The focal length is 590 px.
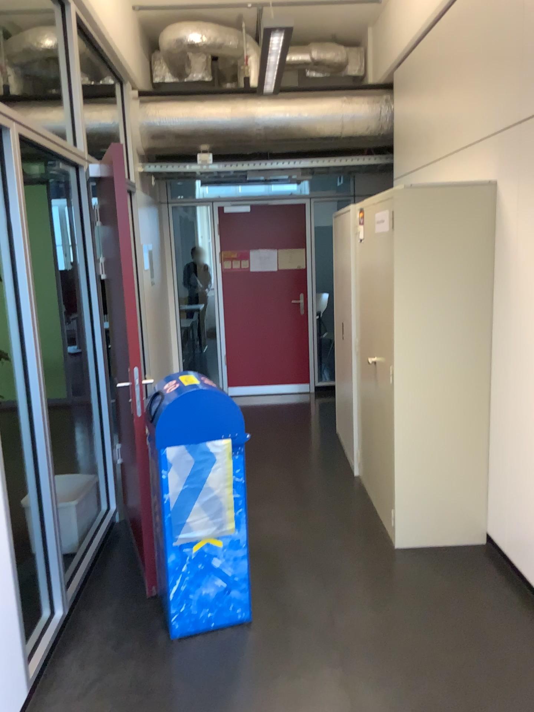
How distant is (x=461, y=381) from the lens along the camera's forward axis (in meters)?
3.08

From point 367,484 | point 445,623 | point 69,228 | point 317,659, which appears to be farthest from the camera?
point 367,484

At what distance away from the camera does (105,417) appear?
3.51m

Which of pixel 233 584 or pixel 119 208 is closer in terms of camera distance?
pixel 233 584

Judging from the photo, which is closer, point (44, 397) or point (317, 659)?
point (317, 659)

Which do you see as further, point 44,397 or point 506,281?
point 44,397

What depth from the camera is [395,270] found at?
2916 millimetres

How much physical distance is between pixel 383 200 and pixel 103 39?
81.7 inches

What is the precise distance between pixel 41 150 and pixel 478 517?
9.37ft

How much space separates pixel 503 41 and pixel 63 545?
3.01 m

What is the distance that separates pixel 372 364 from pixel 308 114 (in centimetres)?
240

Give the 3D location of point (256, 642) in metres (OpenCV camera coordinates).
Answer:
(-0.04, 1.22, 2.43)

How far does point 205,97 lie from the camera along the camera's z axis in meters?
4.59

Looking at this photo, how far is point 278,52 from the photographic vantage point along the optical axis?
10.8 feet

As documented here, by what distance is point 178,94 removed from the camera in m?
4.63

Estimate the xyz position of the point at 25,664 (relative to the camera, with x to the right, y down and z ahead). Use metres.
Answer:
(-0.89, 1.17, 2.16)

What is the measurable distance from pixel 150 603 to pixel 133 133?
3646mm

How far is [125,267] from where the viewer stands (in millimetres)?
3066

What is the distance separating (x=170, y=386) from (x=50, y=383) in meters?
1.07

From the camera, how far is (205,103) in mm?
4641

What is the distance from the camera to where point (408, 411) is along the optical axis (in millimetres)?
3074

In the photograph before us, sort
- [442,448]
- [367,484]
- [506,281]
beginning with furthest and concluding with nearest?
[367,484] → [442,448] → [506,281]

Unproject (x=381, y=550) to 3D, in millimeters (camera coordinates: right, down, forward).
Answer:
(613, 1077, 3115)
